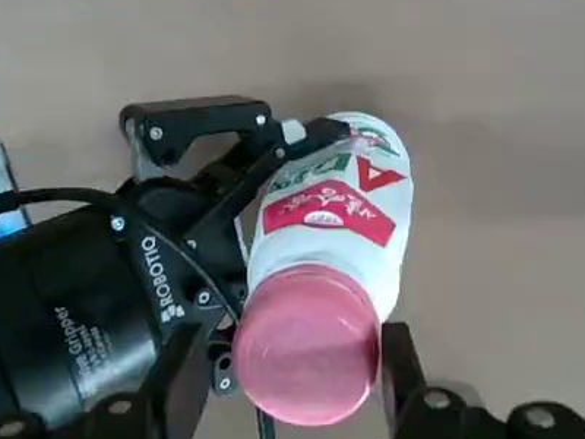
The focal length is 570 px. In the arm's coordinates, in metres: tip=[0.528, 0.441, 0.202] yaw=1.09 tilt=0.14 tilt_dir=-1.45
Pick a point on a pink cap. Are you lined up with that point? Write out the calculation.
Pink cap: pixel (309, 346)
Going straight down, the gripper lands at: (297, 344)
Gap right in the picture ≈ 0.005 m
Gap up in the picture ≈ 0.004 m
Picture right, in the arm's axes = (cos(yaw), sin(yaw)) = (cos(1.09), sin(1.09)) = (0.462, 0.887)
Picture up, in the arm's axes = (-sin(yaw), cos(yaw)) = (-0.887, 0.462)
Move = gap right × picture right + gap up × picture up = 0.005 × (0.462, 0.887) + 0.004 × (-0.887, 0.462) = (-0.001, 0.006) m
Goal = tip + move = (0.528, 0.441) + (-0.001, 0.006) = (0.527, 0.447) m
Length of the move = √((-0.001)² + 0.006²) = 0.006 m
Lined up (within 0.02 m)? 0.006 < 0.02, so yes
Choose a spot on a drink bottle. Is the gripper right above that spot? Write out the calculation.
Drink bottle: pixel (334, 208)
Going straight down, the gripper lands at: (297, 344)
Gap right in the picture ≈ 0.006 m
Gap up in the picture ≈ 0.026 m
Picture right, in the arm's axes = (cos(yaw), sin(yaw)) = (cos(1.09), sin(1.09)) = (0.462, 0.887)
Picture up, in the arm's axes = (-sin(yaw), cos(yaw)) = (-0.887, 0.462)
Move = gap right × picture right + gap up × picture up = 0.006 × (0.462, 0.887) + 0.026 × (-0.887, 0.462) = (-0.020, 0.017) m
Goal = tip + move = (0.528, 0.441) + (-0.020, 0.017) = (0.508, 0.458) m
Length of the move = √((-0.020)² + 0.017²) = 0.026 m
Lined up (within 0.02 m)? 0.026 ≥ 0.02, so no
